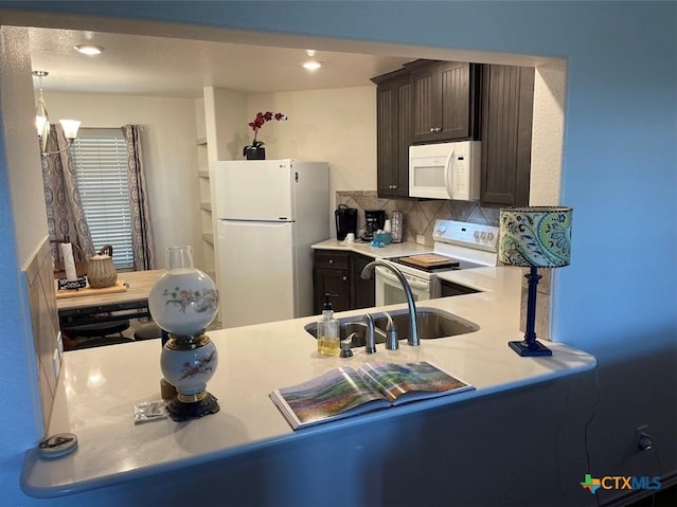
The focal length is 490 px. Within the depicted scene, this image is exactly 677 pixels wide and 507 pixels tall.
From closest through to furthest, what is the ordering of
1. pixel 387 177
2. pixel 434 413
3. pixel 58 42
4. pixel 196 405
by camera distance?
pixel 196 405 < pixel 434 413 < pixel 58 42 < pixel 387 177

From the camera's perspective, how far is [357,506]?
160 centimetres

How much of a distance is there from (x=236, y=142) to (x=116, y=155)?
140 centimetres

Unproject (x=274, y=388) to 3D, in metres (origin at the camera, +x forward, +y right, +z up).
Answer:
(1.49, -0.19, -0.41)

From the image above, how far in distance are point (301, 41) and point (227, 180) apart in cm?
310

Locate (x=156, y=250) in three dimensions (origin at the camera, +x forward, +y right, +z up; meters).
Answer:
(5.47, -2.04, 0.04)

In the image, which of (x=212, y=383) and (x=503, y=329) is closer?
(x=212, y=383)

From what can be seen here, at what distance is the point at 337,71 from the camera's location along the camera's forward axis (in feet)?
12.7

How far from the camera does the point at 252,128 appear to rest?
4.75 metres

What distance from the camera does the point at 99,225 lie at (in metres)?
5.25

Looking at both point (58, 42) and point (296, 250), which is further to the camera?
point (296, 250)

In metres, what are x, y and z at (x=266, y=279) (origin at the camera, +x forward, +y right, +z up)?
(4.38, -0.65, -0.24)

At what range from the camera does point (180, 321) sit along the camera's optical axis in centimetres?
124

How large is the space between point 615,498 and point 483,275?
4.25ft

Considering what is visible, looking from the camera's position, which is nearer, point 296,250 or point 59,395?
point 59,395

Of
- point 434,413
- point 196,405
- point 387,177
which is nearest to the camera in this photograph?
point 196,405

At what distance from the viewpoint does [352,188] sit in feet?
15.4

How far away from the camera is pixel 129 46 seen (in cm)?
305

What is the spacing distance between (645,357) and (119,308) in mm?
2819

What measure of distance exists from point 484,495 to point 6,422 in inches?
61.3

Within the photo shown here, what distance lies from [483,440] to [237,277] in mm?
3153

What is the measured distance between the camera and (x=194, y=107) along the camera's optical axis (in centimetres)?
540

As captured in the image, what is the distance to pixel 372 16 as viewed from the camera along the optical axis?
1.42 meters
